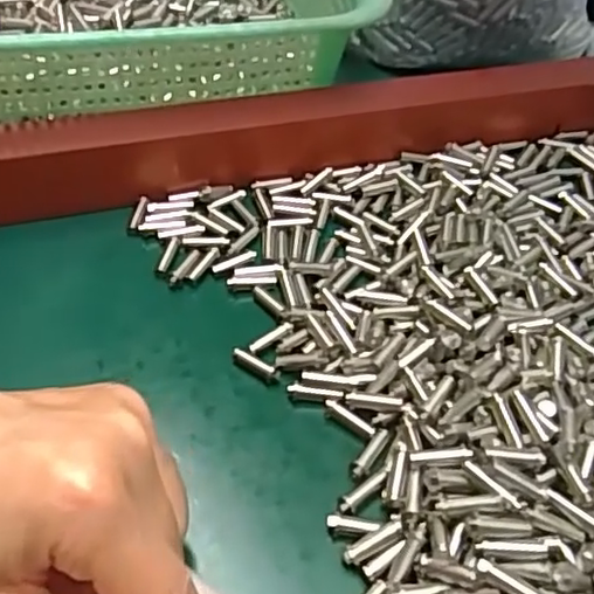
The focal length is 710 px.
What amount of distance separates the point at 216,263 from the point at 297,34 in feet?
0.387

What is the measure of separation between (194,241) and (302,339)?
73 mm

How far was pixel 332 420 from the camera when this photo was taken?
0.890ft

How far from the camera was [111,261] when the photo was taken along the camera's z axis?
32.5 centimetres

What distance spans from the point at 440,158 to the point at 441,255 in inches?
2.78

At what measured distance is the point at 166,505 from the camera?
0.669 feet

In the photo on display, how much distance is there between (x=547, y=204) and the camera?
34.9 cm

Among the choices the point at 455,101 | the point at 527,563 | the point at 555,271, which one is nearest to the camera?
the point at 527,563

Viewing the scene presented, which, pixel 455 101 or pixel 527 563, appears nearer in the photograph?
pixel 527 563

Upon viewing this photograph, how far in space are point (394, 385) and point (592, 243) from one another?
136mm

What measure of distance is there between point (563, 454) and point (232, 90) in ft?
0.753

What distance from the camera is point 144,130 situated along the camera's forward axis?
0.319 metres

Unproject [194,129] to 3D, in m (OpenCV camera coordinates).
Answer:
(-0.047, -0.078, 0.324)

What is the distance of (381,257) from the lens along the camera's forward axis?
12.57 inches

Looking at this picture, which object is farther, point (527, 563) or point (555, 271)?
point (555, 271)

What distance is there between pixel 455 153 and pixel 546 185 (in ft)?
0.162

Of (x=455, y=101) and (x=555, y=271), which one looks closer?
(x=555, y=271)

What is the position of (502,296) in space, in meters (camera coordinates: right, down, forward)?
(0.085, -0.001, 0.293)

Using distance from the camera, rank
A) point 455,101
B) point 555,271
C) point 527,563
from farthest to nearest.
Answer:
1. point 455,101
2. point 555,271
3. point 527,563

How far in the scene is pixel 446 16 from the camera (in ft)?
1.296

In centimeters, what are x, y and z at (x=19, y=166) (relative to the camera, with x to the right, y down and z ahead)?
(-12.1, -5.8, 30.8)

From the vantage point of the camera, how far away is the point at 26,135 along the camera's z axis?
0.319 m

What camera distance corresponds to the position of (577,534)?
23.0cm
